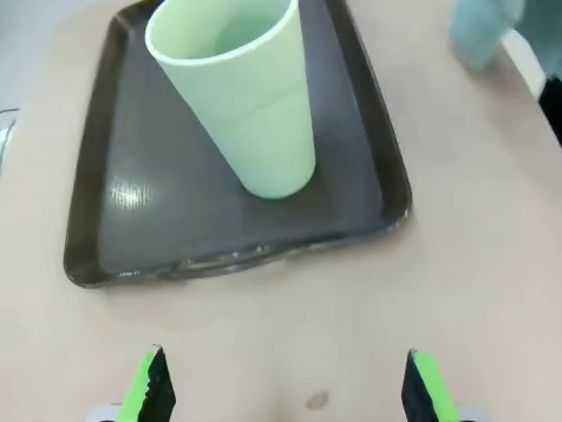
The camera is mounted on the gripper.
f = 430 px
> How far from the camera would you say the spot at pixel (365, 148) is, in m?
That's 0.346m.
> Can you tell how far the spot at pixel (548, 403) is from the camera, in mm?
229mm or so.
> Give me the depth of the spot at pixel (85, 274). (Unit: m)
0.336m.
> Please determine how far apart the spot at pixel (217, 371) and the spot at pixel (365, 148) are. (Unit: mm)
Roughly 210mm.
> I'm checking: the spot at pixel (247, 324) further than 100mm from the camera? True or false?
True.
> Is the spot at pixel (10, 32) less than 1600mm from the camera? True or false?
False.
